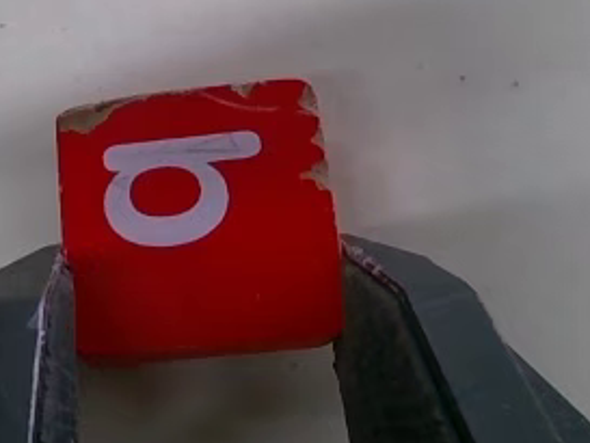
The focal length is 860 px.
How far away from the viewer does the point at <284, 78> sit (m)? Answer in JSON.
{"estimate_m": 0.122}
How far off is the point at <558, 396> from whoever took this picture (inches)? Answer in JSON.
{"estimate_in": 2.8}
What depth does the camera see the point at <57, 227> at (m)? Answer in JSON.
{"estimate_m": 0.112}
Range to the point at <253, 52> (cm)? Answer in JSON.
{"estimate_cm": 12.3}
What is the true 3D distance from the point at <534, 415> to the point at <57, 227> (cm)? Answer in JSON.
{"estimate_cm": 6.7}
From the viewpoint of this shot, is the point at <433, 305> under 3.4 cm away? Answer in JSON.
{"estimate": false}
